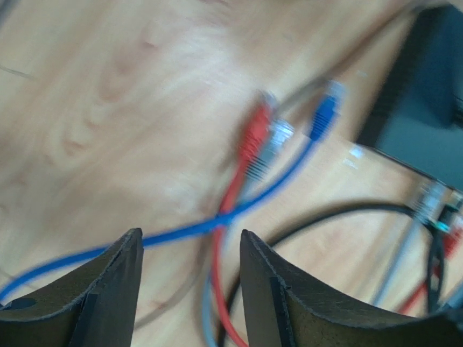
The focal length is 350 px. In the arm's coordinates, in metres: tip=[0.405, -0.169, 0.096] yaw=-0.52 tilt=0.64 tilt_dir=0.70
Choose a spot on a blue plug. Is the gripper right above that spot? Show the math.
Blue plug: at (325, 113)
Going straight down, the gripper lands at: (158, 191)
Offset right in the picture ~ 0.110 m
Offset up in the picture ~ 0.050 m
Picture right, in the arm's axes = (cos(yaw), sin(yaw)) = (cos(-0.52), sin(-0.52)) = (0.868, -0.497)
Picture up, in the arm's axes = (-sin(yaw), cos(yaw)) = (0.497, 0.868)
Move = offset right * picture right + offset up * picture up = 0.110 * (0.868, -0.497) + 0.050 * (0.497, 0.868) = (0.120, -0.011) m
Goal = tip + move = (0.405, -0.169) + (0.120, -0.011) = (0.525, -0.180) m
Length of the move = sqrt(0.120**2 + (-0.011)**2) = 0.121 m
Lined up (within 0.02 m)? 0.121 >= 0.02, so no
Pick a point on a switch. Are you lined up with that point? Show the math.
Switch: at (458, 121)
Going straight down, the gripper lands at: (158, 191)
Offset right in the picture ~ 0.213 m
Offset up in the picture ~ 0.046 m
Picture right, in the arm's axes = (cos(yaw), sin(yaw)) = (cos(-0.52), sin(-0.52)) = (0.868, -0.497)
Picture up, in the arm's axes = (-sin(yaw), cos(yaw)) = (0.497, 0.868)
Move = offset right * picture right + offset up * picture up = 0.213 * (0.868, -0.497) + 0.046 * (0.497, 0.868) = (0.208, -0.066) m
Goal = tip + move = (0.405, -0.169) + (0.208, -0.066) = (0.613, -0.235) m
Length of the move = sqrt(0.208**2 + (-0.066)**2) = 0.218 m
Lined up (within 0.02 m)? 0.218 >= 0.02, so no
